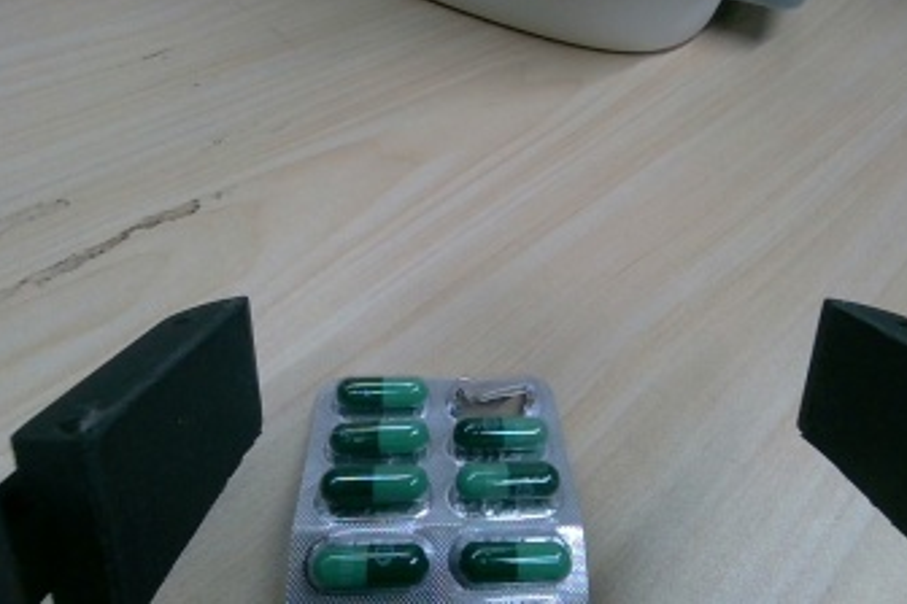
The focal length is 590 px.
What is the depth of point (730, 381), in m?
0.160
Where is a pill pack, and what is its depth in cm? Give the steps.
Pixel: (441, 513)
Endpoints: (300, 490), (573, 490)
Size in pixels = 573 − 300 = 273 px
True size ≈ 5.8 cm
Distance from the camera = focal length × true size / size in pixels = 590 × 5.8 / 273 = 12.5 cm
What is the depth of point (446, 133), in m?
0.209
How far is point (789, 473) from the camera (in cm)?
14.6
